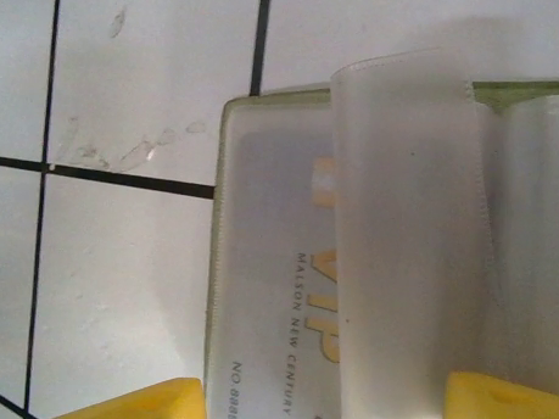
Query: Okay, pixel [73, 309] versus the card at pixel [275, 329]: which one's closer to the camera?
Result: the card at pixel [275, 329]
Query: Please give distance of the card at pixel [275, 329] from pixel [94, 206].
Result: 9.2 cm
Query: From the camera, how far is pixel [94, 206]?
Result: 17.3 cm
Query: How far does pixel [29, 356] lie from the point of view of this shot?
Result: 19.6 cm
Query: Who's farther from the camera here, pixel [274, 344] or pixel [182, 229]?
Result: pixel [182, 229]
